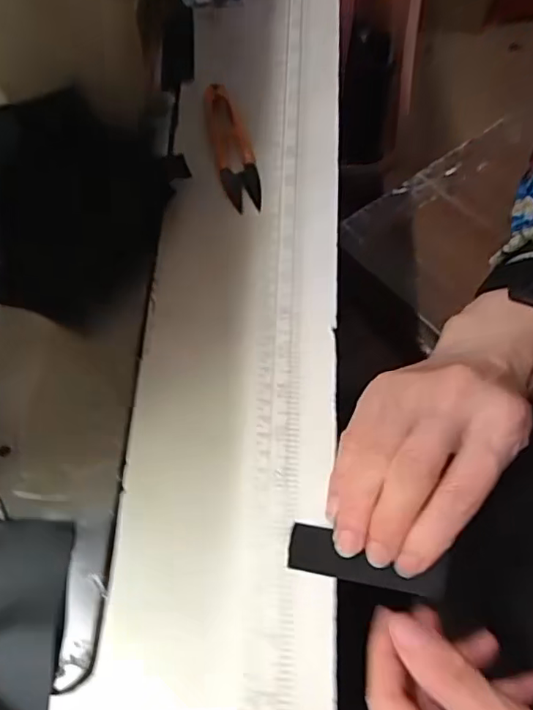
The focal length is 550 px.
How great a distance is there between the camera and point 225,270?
0.348 meters

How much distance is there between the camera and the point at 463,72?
5.389ft

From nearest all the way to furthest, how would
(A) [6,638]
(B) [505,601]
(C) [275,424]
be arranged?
(A) [6,638], (C) [275,424], (B) [505,601]

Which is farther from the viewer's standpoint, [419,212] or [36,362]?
[419,212]

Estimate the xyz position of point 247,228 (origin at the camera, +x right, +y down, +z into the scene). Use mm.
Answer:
(-17, -71, 364)

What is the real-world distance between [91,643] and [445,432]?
0.187 meters

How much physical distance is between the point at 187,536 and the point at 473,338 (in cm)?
18.5

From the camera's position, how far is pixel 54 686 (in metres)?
0.218

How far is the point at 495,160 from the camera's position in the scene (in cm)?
77.1

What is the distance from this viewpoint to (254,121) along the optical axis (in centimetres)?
40.5

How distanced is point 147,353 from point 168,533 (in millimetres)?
106

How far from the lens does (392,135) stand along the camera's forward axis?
100.2cm

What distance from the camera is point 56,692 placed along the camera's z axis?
21.6 centimetres

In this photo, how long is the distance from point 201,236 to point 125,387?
4.34 inches

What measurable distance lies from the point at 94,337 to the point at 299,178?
16.8 cm

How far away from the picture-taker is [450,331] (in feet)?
1.068

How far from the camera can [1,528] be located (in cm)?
25.1

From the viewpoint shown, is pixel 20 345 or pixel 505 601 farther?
pixel 505 601

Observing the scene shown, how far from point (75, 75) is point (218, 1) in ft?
0.497

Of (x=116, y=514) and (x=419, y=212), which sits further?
(x=419, y=212)

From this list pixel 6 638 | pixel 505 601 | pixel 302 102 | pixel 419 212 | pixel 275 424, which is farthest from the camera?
pixel 419 212

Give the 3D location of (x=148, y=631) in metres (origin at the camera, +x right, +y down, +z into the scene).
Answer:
(-0.056, 0.132, 0.233)

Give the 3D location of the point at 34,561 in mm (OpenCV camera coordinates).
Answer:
(-116, 103, 245)
